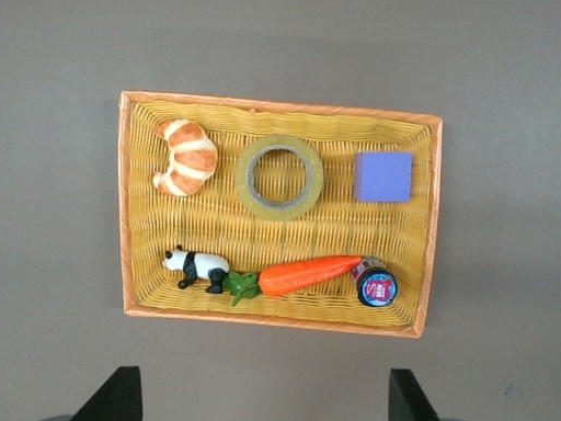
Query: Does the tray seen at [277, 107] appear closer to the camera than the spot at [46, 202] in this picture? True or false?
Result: True.
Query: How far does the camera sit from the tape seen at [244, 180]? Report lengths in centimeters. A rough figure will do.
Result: The depth is 54 cm.
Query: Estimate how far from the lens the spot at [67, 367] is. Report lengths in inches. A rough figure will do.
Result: 25 in.
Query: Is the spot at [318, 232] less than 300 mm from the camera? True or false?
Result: False.
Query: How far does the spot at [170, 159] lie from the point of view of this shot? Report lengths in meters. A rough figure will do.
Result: About 0.57 m.
